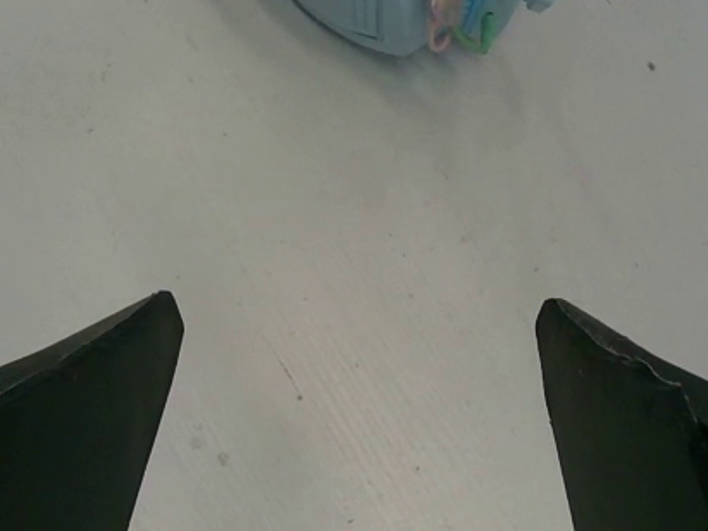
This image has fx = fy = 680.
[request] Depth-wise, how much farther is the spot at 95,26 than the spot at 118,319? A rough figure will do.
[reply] 26 centimetres
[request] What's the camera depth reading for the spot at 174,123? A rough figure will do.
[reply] 38 centimetres
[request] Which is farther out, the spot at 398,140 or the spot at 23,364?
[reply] the spot at 398,140
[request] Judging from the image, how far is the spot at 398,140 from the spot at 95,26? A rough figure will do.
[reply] 19 centimetres
